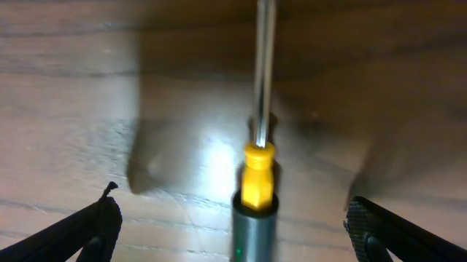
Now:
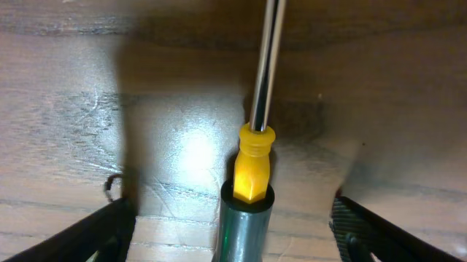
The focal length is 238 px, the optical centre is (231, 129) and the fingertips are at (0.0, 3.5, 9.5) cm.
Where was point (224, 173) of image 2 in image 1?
[235, 185]
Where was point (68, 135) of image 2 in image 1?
[107, 154]
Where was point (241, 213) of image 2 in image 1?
[249, 218]
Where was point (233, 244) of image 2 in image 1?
[244, 249]
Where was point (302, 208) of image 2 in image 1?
[309, 217]
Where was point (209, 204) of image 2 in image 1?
[224, 212]
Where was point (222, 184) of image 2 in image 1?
[234, 194]
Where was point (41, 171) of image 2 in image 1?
[86, 184]
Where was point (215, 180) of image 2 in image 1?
[228, 191]
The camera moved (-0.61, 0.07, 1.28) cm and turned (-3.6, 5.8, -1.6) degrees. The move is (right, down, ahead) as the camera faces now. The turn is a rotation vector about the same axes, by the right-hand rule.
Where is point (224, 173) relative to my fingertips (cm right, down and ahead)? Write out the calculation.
Match in image 1: (235, 185)
Lens distortion: small
Corrected for the turn = (235, 185) rotated by (3.6, -5.8, 1.6) degrees = (210, 169)
Shift in x = 210 - 224 = -14 px
Pixels from centre = 210 - 231 = -21 px
Depth = (focal length * move right - pixels from centre * move ahead) / shift = (238 * (-0.61) - (-21) * 1.28) / (-14) = (-145.18 - (-26.88)) / (-14) = -118.3 / (-14) = 8.4 cm
Right of the camera = (x - centre x) * depth / focal length = (224 - 231) * 8.4 / 238 = -0.2 cm
Down from the camera = (y - centre y) * depth / focal length = (173 - 129) * 8.4 / 238 = 1.6 cm
From the fingertips = (right, down, depth) - fingertips = (-0.2, 1.6, 8.4) - (0.0, 3.5, 9.5) = (-0.2, -1.9, -1.1) cm
Between the fingers? no
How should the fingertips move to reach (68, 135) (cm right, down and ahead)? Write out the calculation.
Match in image 1: (107, 154)
Lens distortion: small
Corrected for the turn = (107, 154) rotated by (3.6, -5.8, 1.6) degrees = (75, 136)
Shift in x = 75 - 68 = 7 px, too small to triangulate
Estimated depth: about 7.9 cm
Right of the camera = (x - centre x) * depth / focal length = (68 - 231) * 7.9 / 238 = -5.4 cm
Down from the camera = (y - centre y) * depth / focal length = (135 - 129) * 7.9 / 238 = 0.2 cm
From the fingertips = (right, down, depth) - fingertips = (-5.4, 0.2, 7.9) - (0.0, 3.5, 9.5) = (-5.4, -3.3, -1.6) cm
Between the fingers? no
